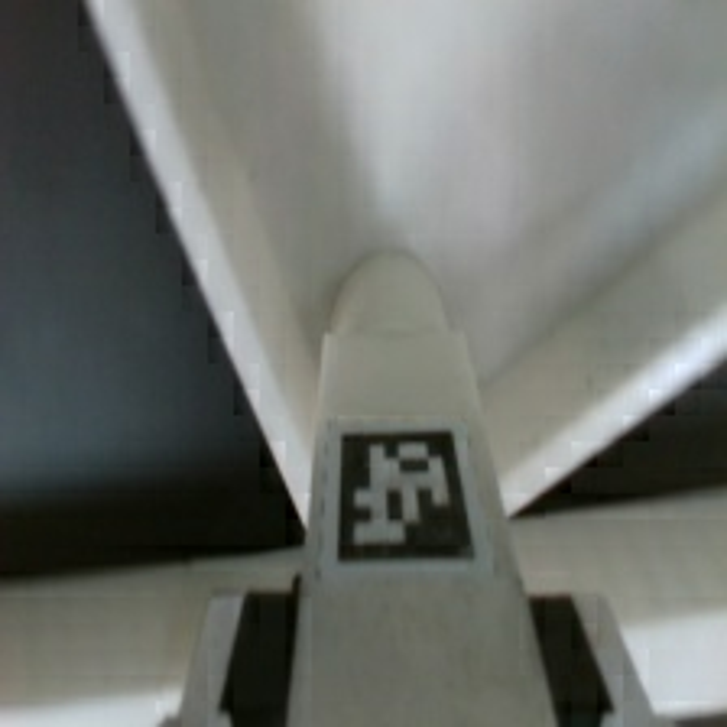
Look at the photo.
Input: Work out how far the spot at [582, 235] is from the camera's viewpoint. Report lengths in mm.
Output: 134 millimetres.
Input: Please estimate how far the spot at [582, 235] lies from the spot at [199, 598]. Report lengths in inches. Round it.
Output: 5 inches.
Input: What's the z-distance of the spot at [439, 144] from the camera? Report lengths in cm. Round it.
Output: 13 centimetres.
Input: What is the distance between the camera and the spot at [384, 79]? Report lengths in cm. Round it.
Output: 12 centimetres.
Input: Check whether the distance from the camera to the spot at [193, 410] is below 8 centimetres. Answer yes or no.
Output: No.
